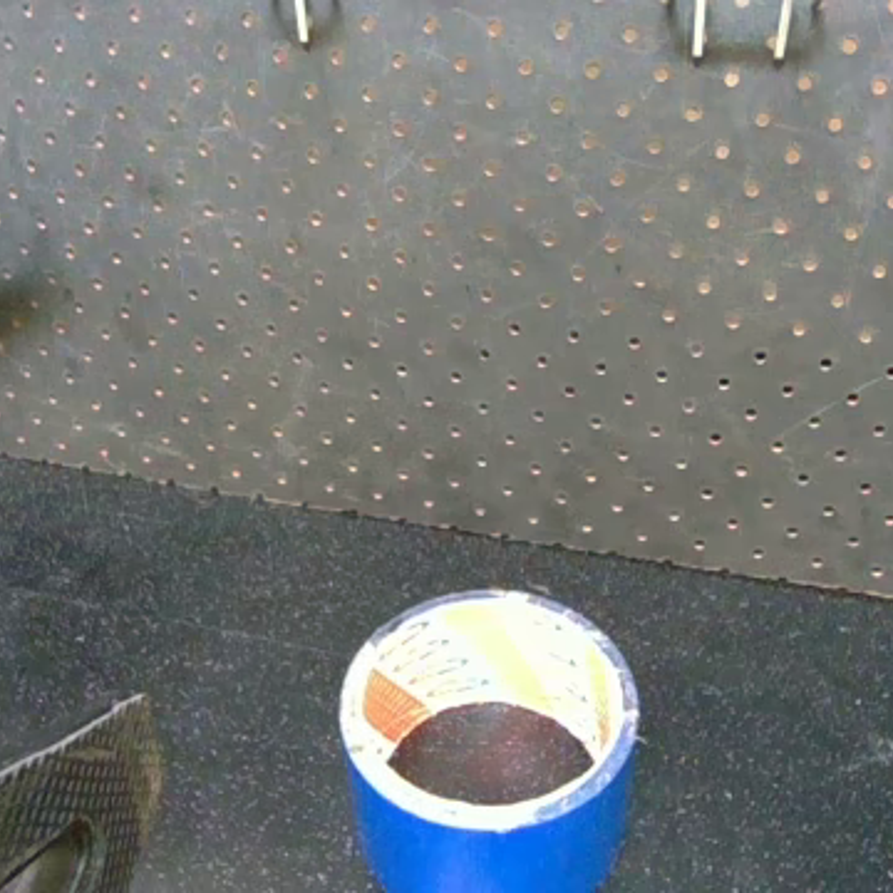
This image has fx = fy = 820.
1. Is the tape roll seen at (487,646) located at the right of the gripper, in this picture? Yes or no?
No
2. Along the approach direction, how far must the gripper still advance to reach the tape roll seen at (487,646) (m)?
Approximately 0.149 m
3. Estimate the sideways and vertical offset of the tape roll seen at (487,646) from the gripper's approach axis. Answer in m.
Left 0.022 m; down 0.123 m
